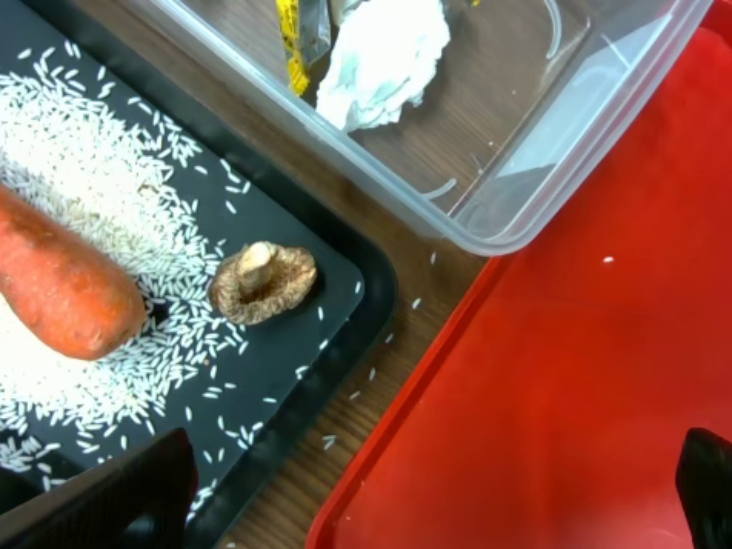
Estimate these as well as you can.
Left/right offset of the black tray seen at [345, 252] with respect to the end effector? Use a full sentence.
Lining my fingers up with the black tray takes a sideways move of 47 mm left.
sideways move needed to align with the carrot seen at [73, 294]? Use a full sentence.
The left-right offset of the carrot with respect to the end effector is 138 mm left.
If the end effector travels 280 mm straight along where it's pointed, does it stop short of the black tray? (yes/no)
No.
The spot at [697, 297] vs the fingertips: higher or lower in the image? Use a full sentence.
The spot at [697, 297] is higher in the image.
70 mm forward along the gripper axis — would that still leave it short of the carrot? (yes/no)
Yes.
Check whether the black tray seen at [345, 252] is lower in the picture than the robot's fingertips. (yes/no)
No.
